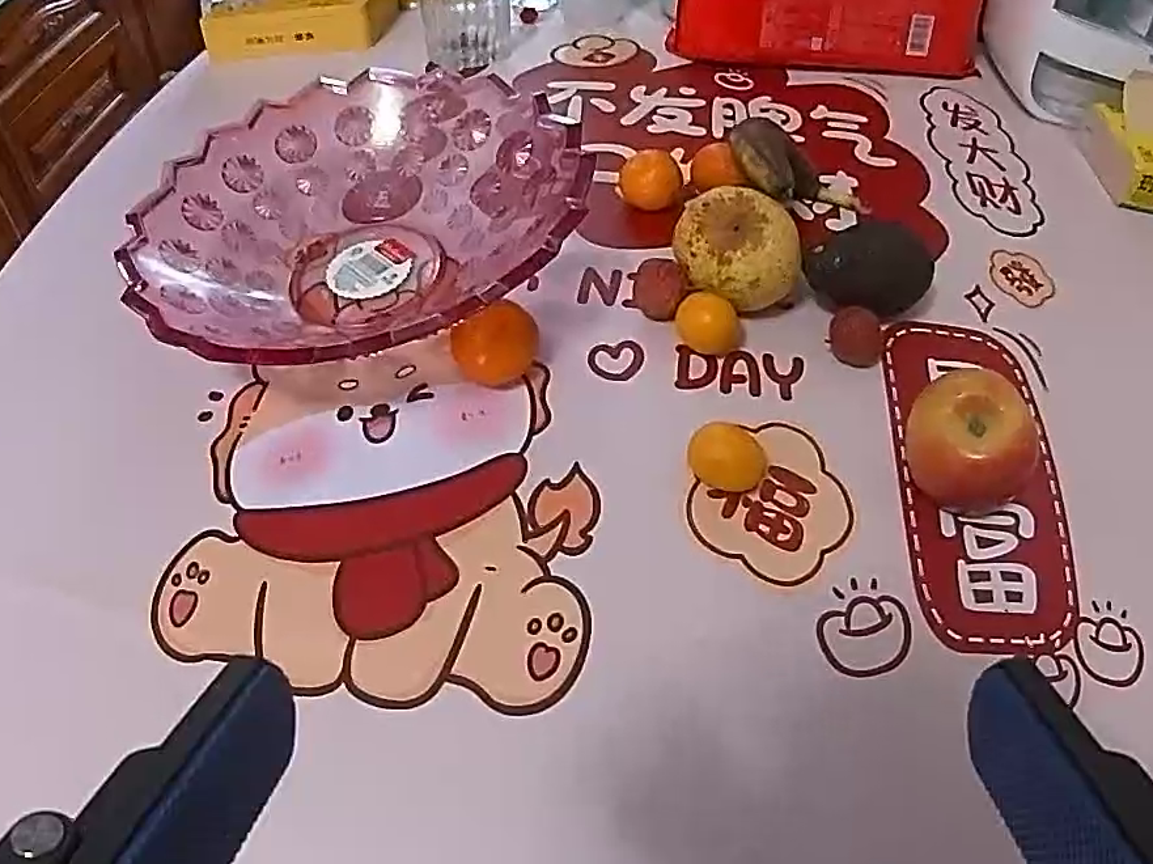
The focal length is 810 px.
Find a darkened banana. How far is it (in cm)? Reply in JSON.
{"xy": [768, 153], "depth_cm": 42.4}
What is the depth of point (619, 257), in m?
0.485
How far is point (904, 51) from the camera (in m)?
0.640
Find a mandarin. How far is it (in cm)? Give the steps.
Location: (494, 343)
Edge pixels: (457, 367), (537, 327)
Size in the image = √((537 - 457)² + (367 - 327)²) = 89 px
Actual size ≈ 4.6 cm
Depth = focal length · actual size / size in the image = 810 · 4.6 / 89 = 41.9 cm
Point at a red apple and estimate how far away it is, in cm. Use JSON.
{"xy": [971, 441], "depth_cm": 35.0}
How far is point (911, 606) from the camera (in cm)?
34.9
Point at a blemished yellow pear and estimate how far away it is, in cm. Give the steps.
Location: (736, 249)
Edge pixels: (679, 216), (803, 281)
Size in the image = √((803 - 679)² + (281 - 216)²) = 140 px
Actual size ≈ 7.6 cm
Depth = focal length · actual size / size in the image = 810 · 7.6 / 140 = 44.0 cm
